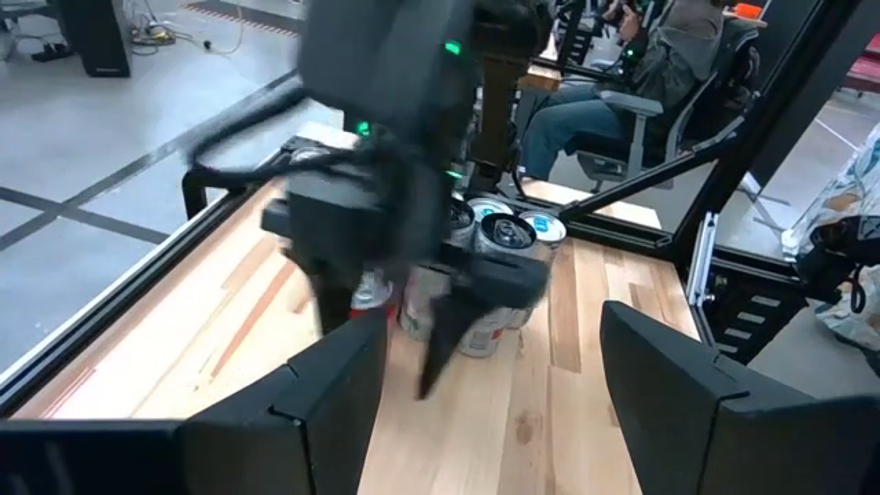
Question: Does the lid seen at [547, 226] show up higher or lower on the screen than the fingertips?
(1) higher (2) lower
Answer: 1

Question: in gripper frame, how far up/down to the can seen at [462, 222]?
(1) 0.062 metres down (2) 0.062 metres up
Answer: 1

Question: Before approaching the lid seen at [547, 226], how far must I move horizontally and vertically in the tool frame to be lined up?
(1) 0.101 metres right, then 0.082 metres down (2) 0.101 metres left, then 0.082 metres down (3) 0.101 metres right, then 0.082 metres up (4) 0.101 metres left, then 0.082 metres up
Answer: 1

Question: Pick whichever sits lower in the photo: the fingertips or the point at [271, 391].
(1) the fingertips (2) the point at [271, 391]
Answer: 2

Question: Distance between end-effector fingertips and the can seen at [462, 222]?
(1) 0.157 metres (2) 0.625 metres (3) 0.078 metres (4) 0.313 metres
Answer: 4

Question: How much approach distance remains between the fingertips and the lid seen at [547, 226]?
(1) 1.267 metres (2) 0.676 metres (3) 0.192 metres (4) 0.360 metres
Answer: 4

